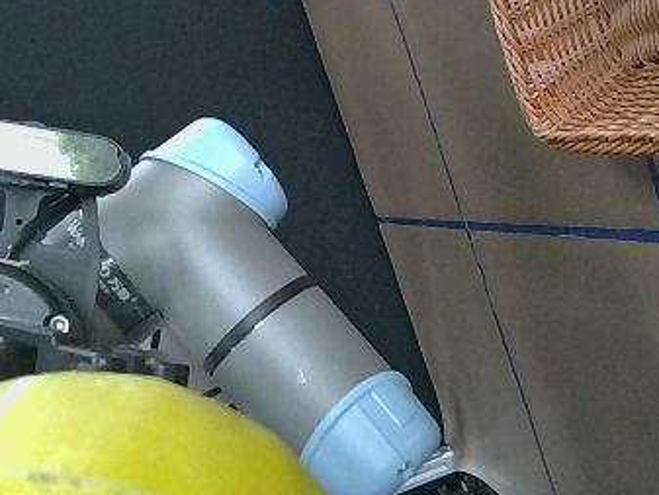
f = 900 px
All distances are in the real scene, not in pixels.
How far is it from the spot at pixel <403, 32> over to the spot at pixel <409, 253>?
A straight line from the spot at pixel <403, 32> to the spot at pixel <409, 253> would be 0.40 m long.
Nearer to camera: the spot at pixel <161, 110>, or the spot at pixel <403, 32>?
In the depth comparison of the spot at pixel <161, 110> and the spot at pixel <403, 32>, the closer one is the spot at pixel <403, 32>.
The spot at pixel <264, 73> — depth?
The spot at pixel <264, 73> lies at roughly 1.36 m from the camera.
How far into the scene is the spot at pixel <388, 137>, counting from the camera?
The camera sees the spot at pixel <388, 137> at a depth of 1.18 m.
